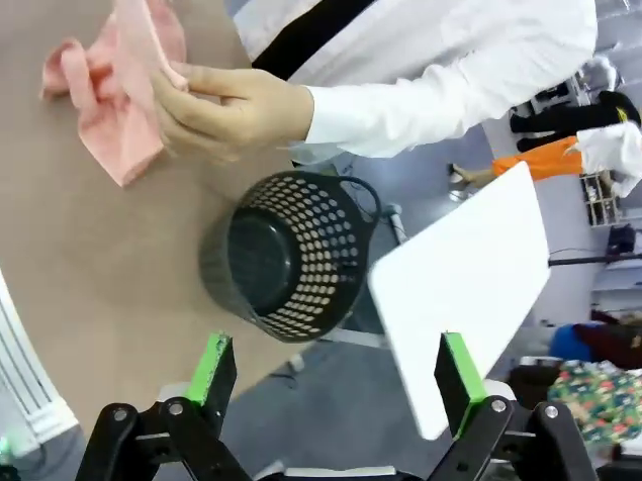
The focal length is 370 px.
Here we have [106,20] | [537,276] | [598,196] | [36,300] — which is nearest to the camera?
[36,300]

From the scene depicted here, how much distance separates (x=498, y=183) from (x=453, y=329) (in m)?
0.657

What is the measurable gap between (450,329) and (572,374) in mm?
1222

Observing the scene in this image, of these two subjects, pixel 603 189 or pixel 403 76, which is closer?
pixel 403 76

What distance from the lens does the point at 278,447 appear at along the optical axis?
5.253 ft

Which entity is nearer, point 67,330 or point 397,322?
point 67,330

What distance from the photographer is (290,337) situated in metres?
0.506

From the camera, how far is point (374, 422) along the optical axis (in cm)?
196.2

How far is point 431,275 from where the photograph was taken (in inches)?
39.99

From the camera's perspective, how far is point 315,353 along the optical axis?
1.796 meters

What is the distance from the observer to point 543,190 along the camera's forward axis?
13.147ft

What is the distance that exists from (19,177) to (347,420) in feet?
6.233

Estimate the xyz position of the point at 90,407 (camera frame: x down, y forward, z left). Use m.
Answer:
(0.274, 0.474, 0.381)

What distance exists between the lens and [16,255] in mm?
435

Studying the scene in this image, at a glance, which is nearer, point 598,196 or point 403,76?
point 403,76

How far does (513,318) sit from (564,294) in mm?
3870

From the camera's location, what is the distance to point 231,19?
0.707 m

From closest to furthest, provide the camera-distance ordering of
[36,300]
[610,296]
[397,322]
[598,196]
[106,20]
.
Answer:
1. [36,300]
2. [106,20]
3. [397,322]
4. [610,296]
5. [598,196]

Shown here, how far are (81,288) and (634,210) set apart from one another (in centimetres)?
760.7

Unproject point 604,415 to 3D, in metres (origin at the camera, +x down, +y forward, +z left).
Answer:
(0.862, 1.261, -1.402)

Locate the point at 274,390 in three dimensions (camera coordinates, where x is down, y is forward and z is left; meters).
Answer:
(0.716, 1.640, 0.223)

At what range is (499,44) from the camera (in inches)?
16.96

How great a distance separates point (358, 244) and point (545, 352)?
2.327 meters
